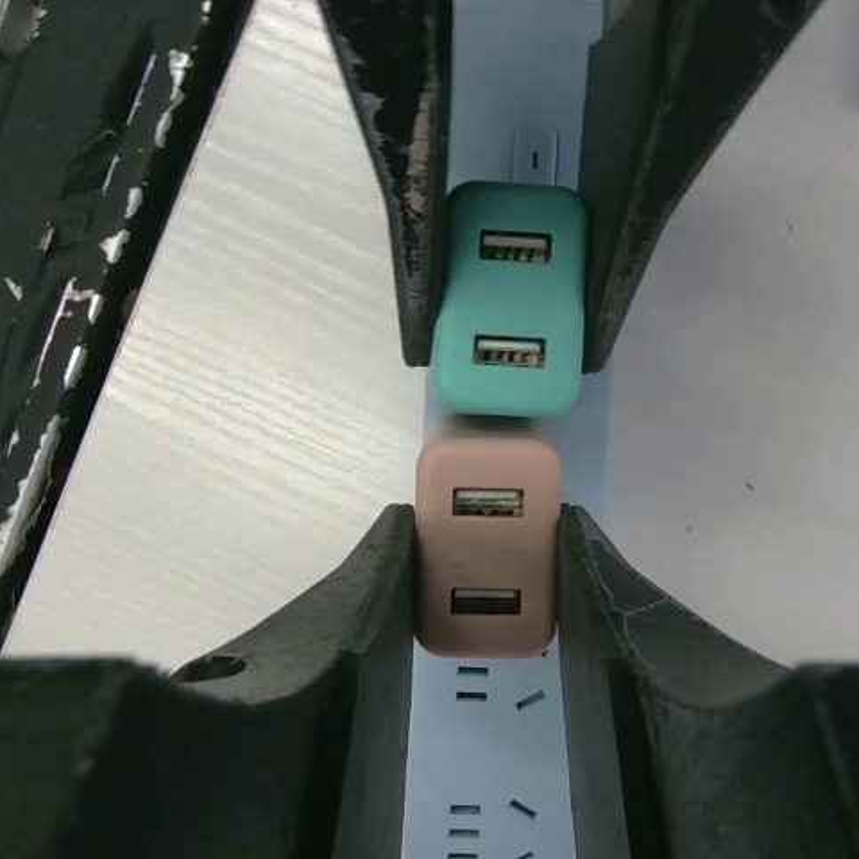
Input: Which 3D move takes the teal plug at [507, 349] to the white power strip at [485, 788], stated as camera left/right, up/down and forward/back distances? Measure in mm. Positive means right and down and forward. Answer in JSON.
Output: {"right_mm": -4, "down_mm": 103, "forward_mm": 59}
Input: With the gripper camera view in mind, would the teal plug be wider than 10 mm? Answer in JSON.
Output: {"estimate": true}
